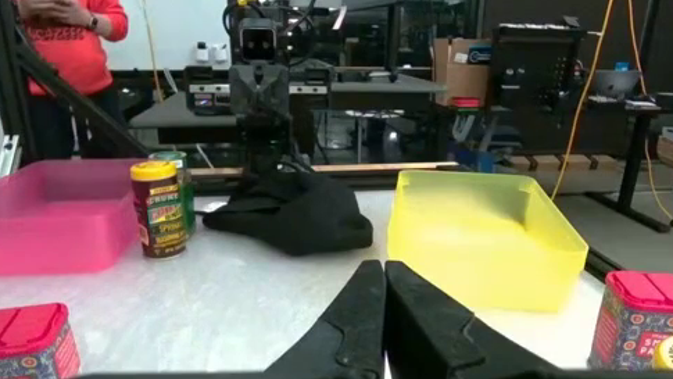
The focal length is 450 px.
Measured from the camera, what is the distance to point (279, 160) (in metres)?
0.728

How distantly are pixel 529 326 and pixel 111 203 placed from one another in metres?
0.605

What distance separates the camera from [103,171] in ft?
2.274

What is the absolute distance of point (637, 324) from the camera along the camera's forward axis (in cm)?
29.5

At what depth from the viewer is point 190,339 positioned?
0.381 m

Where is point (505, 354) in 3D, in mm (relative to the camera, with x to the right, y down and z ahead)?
(23, 23, 61)

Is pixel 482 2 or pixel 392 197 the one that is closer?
pixel 392 197

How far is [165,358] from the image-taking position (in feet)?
1.175

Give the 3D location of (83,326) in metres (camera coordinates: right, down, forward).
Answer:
(-0.225, 0.123, 0.399)

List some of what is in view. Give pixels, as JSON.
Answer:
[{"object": "person", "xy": [38, 21]}]

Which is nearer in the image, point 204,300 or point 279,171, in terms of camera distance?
point 204,300

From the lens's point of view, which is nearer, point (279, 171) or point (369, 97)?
point (279, 171)

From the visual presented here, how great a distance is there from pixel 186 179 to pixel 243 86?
12.9cm

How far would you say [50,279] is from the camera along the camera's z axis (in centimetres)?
47.6

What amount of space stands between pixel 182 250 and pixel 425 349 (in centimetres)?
51.2

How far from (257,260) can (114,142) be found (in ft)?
1.195

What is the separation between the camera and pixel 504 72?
119.8 centimetres

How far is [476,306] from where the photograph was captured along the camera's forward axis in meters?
0.427
